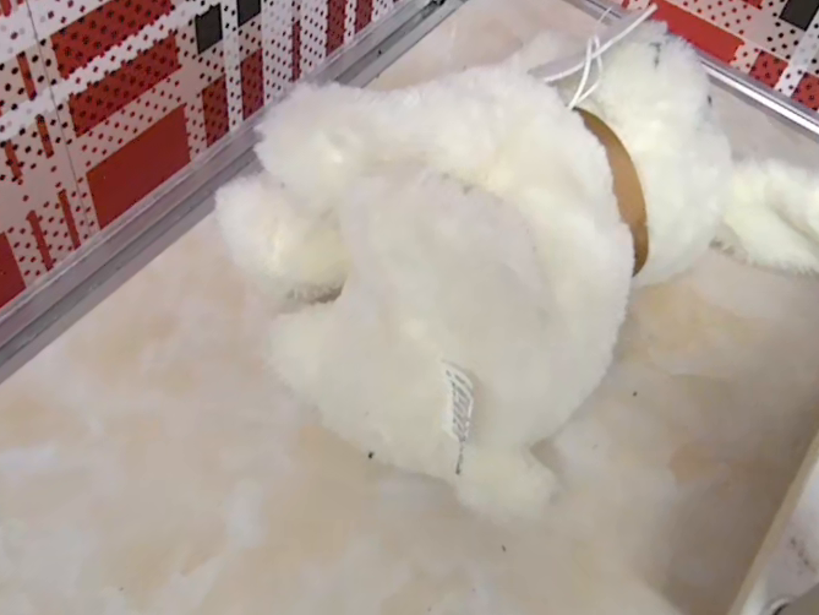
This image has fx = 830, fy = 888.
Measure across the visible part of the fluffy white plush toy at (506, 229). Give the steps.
Real size ≈ 21.0 cm
Opposite edges: (297, 392), (705, 77)
Apparent size = √((705 − 297)² + (392 − 77)²) = 515 px
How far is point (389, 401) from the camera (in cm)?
28.3
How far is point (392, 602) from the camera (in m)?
0.312
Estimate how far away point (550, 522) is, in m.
0.338
